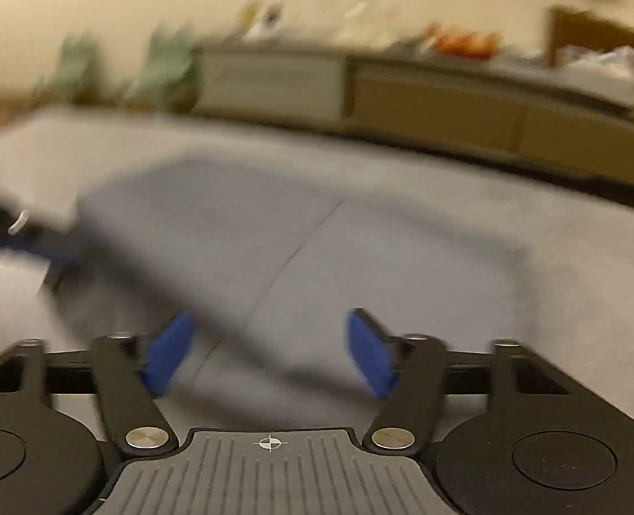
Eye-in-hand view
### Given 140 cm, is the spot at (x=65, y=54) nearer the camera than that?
no

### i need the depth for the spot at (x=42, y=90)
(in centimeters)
~201.6 cm

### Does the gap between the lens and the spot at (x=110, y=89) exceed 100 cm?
yes

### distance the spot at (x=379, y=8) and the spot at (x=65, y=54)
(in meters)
~1.991 m

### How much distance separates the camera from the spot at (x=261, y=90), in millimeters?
~1505 mm

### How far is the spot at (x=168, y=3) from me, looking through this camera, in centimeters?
~172.2 cm

